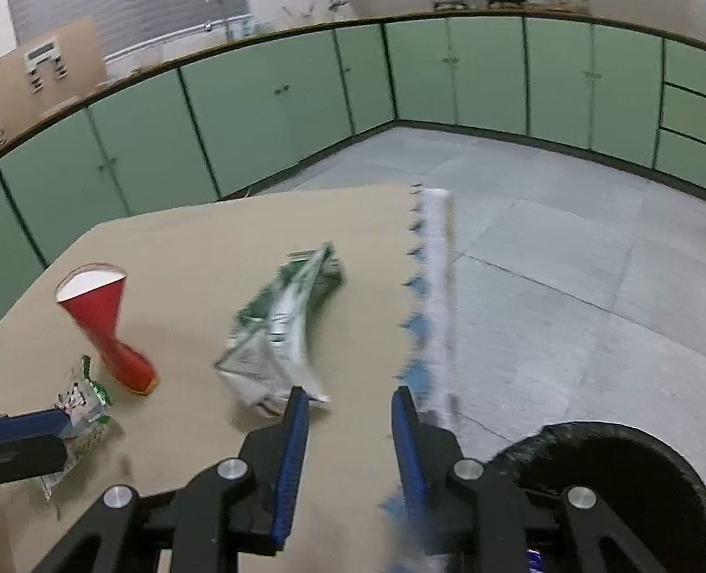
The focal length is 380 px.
Query: How far would I have to move to get from the spot at pixel (643,238) to the spot at pixel (670,282) in a straight line, in inches?
Result: 9.8
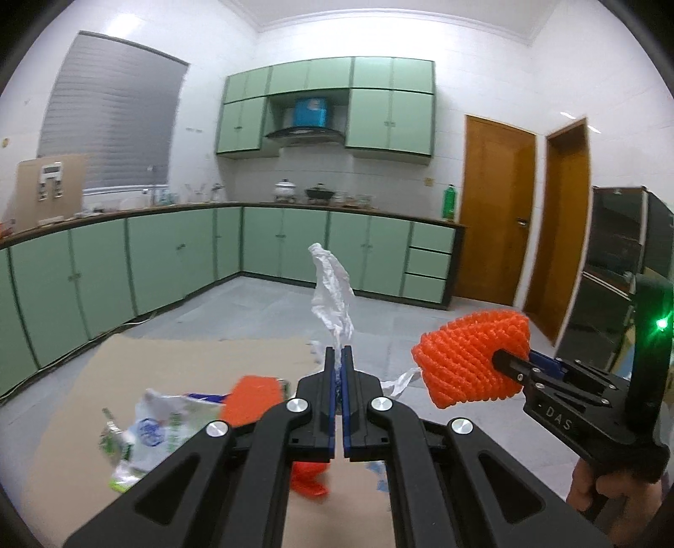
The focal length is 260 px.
Query: How far would I have to move to get from the spot at pixel (186,205) to the spot at pixel (269,149) in a straight line, in inches?
Result: 46.5
